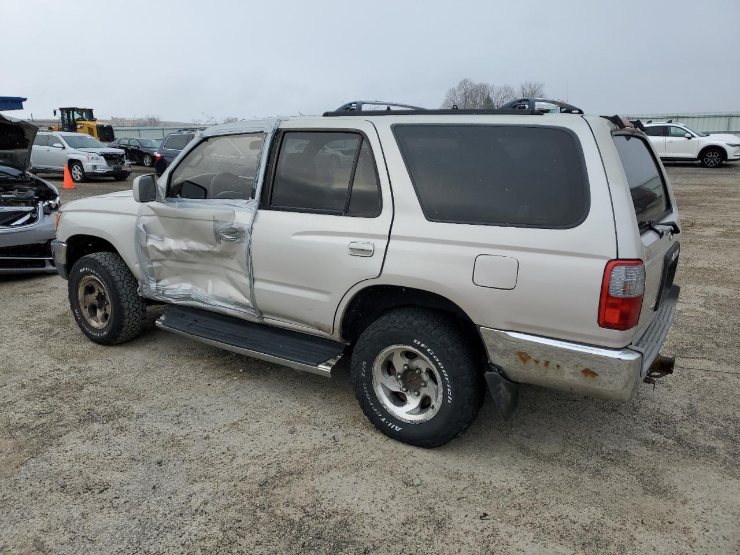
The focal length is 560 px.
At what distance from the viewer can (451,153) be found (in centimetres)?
298

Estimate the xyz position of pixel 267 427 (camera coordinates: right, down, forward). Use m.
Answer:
(-0.63, 0.92, 3.45)

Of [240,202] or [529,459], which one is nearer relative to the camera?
[529,459]

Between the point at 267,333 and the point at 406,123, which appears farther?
the point at 267,333

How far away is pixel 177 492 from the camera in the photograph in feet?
9.27

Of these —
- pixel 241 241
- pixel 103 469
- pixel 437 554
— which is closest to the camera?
pixel 437 554

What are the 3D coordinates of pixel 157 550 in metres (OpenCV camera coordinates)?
(-0.93, 1.19, 2.45)

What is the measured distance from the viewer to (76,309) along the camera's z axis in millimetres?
4723

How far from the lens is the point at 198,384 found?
4035 millimetres

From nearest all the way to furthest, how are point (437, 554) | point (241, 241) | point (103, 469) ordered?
point (437, 554) < point (103, 469) < point (241, 241)

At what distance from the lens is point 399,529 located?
2572mm

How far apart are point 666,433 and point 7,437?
155 inches

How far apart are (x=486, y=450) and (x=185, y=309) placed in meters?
2.42

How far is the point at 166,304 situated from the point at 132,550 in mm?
2330

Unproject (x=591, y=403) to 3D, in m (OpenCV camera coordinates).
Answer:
(1.48, 0.84, 3.74)

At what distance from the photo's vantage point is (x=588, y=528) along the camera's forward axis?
2.57 meters

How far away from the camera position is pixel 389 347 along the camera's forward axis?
3.14 metres

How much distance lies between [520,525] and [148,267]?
313 cm

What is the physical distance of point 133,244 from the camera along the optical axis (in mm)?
4289

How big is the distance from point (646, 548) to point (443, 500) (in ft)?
2.98

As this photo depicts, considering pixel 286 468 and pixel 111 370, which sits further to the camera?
pixel 111 370

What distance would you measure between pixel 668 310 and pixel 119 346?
4.15m

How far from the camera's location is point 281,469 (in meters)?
3.02
